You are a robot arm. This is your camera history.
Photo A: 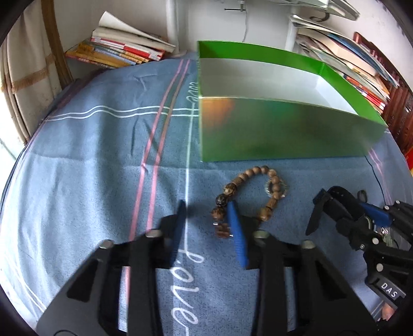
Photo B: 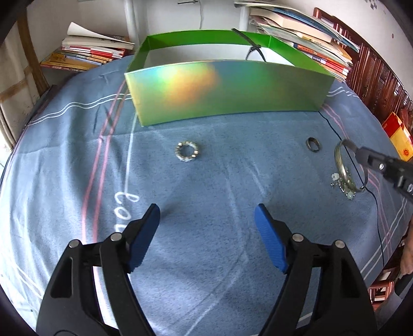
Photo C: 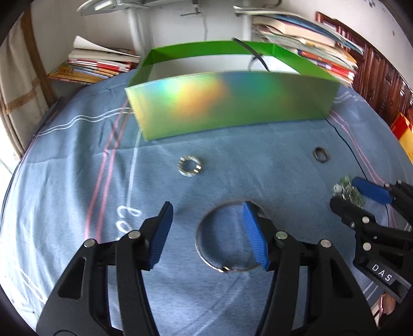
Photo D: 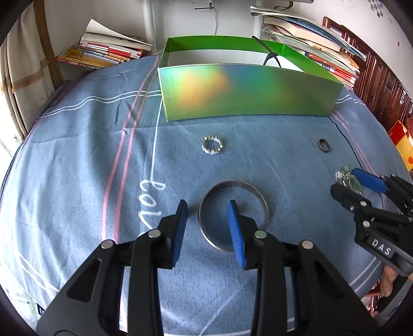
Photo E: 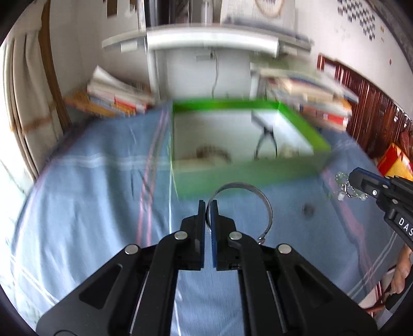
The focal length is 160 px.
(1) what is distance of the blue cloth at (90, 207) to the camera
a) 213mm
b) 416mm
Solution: a
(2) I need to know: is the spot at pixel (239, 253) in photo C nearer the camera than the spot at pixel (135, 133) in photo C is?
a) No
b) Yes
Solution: b
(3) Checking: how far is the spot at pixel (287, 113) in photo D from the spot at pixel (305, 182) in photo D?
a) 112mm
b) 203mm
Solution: a
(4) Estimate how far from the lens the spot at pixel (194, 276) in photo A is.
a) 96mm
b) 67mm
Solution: a
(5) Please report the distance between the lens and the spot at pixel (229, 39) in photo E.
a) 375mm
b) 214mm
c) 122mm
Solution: b
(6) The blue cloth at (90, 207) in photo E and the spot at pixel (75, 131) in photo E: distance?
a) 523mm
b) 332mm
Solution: b
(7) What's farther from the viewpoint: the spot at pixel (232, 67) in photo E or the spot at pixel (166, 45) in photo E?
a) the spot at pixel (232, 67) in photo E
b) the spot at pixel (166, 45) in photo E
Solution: a
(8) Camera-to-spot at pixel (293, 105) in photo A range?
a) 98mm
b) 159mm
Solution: a
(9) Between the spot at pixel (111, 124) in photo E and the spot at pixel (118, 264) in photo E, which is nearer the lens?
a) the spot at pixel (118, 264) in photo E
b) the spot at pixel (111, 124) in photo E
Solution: a
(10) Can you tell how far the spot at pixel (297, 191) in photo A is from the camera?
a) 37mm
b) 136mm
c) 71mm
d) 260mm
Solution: b
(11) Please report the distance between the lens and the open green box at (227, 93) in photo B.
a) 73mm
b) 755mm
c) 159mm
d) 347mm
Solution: c
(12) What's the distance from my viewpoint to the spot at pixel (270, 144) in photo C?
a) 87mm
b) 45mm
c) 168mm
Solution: c
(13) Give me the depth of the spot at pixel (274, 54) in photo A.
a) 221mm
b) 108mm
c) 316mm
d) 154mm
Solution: a
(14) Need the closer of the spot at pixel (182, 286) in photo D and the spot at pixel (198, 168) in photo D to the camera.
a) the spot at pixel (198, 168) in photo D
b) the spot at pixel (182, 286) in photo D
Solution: b
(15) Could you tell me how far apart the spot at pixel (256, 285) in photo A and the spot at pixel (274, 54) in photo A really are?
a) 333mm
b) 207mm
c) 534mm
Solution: a
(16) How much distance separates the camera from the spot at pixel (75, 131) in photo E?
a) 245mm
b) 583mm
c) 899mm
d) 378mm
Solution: d
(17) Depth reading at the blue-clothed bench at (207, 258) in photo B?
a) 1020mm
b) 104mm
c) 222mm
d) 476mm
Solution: b
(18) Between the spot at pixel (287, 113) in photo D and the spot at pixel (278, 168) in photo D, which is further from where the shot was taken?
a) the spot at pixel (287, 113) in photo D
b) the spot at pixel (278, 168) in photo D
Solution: a
